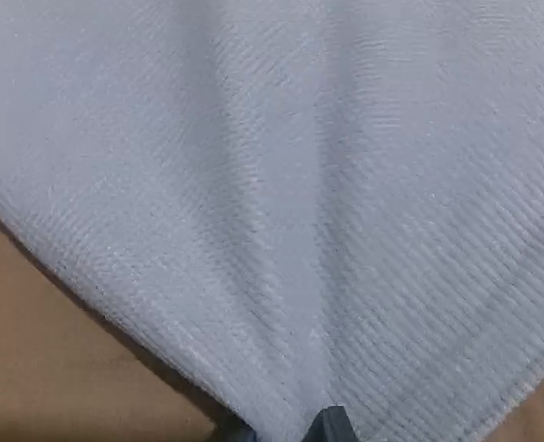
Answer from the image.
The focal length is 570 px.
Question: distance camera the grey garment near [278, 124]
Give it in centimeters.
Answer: 14.3

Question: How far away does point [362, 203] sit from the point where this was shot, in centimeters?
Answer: 14.3

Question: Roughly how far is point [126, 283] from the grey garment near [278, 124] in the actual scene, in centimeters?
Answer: 5.4

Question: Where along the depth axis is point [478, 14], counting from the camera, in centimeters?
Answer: 15.0

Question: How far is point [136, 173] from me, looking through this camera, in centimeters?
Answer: 14.1

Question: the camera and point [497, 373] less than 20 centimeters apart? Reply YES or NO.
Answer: YES.

